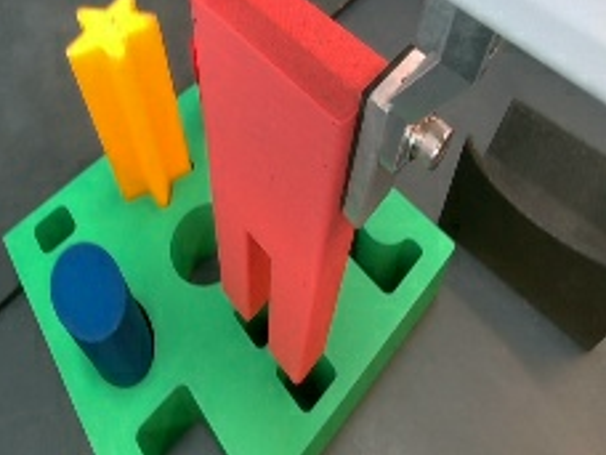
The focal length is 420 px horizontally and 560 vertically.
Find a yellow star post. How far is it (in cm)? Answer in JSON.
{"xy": [120, 65], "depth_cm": 23.3}
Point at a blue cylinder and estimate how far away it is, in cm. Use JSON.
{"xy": [91, 299], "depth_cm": 21.8}
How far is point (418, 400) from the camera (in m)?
0.28
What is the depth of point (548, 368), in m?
0.28
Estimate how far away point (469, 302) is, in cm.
30.9
